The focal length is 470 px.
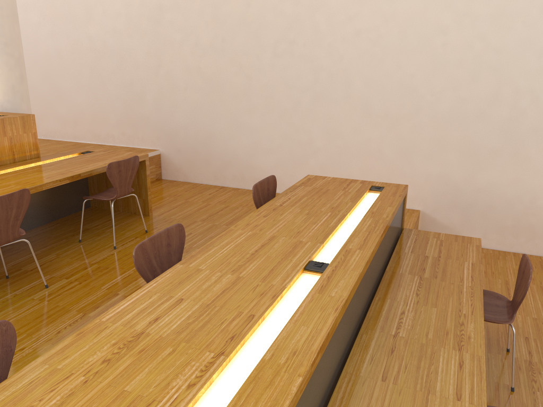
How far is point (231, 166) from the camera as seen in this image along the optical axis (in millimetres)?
5530

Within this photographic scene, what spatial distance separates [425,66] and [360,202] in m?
2.09

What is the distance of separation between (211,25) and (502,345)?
4.16 metres

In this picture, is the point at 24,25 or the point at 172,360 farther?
the point at 24,25

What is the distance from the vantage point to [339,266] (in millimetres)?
2037

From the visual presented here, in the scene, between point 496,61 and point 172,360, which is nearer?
point 172,360

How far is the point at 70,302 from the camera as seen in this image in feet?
9.62

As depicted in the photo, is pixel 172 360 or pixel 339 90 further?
pixel 339 90

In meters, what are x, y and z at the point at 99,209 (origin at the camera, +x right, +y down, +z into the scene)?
(-1.73, 0.06, 4.75)

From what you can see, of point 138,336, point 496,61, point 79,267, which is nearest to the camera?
point 138,336

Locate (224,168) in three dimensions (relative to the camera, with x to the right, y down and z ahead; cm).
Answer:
(-56, -41, 557)

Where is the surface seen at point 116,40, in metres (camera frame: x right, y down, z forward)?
(-1.87, -1.97, 5.67)

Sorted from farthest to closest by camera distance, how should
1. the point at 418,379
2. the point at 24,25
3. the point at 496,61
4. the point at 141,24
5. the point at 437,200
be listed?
the point at 24,25 > the point at 141,24 > the point at 437,200 > the point at 496,61 > the point at 418,379

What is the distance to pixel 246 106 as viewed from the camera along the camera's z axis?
5.25m

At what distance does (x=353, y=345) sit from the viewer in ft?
6.91

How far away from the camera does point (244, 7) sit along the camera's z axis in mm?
4958

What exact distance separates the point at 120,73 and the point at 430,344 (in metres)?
5.05

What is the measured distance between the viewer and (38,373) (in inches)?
52.4

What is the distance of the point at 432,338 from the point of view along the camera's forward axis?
207 cm

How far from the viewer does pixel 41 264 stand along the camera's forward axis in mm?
3462

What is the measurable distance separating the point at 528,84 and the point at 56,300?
4.16 metres

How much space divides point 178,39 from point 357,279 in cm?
429

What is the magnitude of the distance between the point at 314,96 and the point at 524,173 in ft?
7.05
